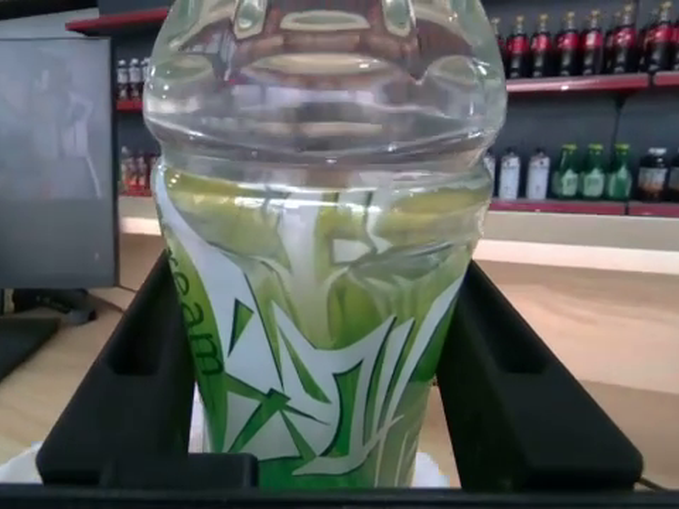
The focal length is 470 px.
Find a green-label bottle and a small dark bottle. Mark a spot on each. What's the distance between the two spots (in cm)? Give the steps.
Green-label bottle: pixel (621, 176), depth ≈ 151.2 cm
Small dark bottle: pixel (542, 51), depth ≈ 148.1 cm
Offset in the image plane ≈ 48.4 cm
Depth offset = 151.2 − 148.1 = 3.1 cm
Straight-line distance = √(offset in the image plane² + depth offset²) = √(48.4² + 3.1²) = 48.5 cm
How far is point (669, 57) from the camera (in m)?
1.37
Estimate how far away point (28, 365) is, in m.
0.57
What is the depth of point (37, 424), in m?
0.47
